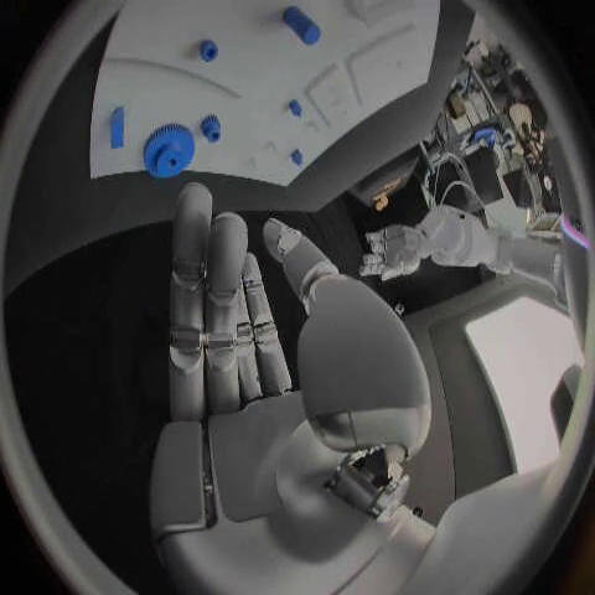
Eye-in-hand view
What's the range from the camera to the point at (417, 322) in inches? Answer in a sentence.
The camera is 85.7 in from the point at (417, 322).
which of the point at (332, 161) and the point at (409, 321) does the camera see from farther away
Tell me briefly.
The point at (409, 321).
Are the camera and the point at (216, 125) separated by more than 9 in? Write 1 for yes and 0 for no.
0
